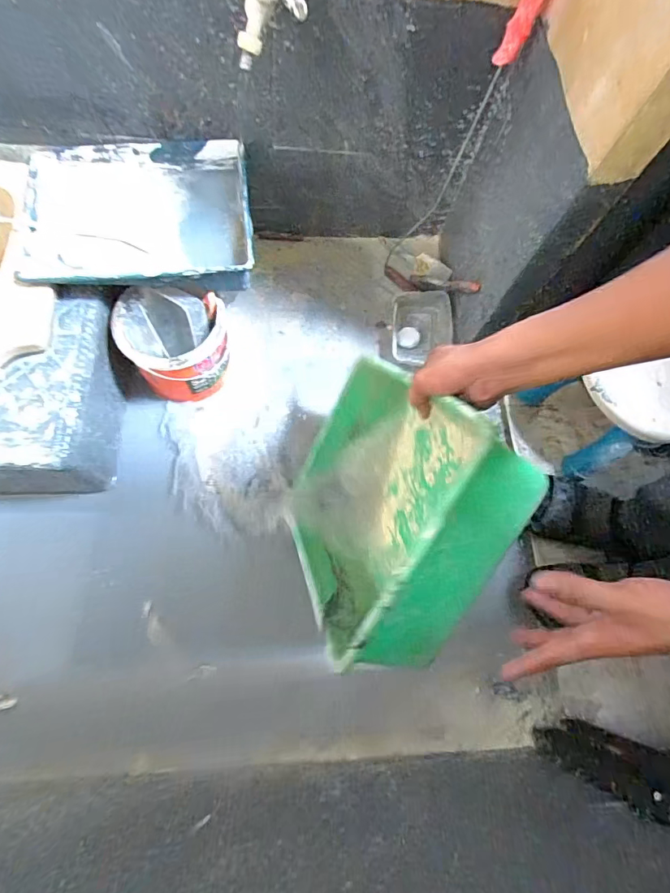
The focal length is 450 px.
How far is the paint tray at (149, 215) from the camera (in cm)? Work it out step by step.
Opposite edges: (21, 220), (252, 220)
Actual size ≈ 39.3 cm
Size in pixels = 252 - 21 = 231 px
Depth = focal length · actual size / size in pixels = 450 · 39.3 / 231 = 76.6 cm
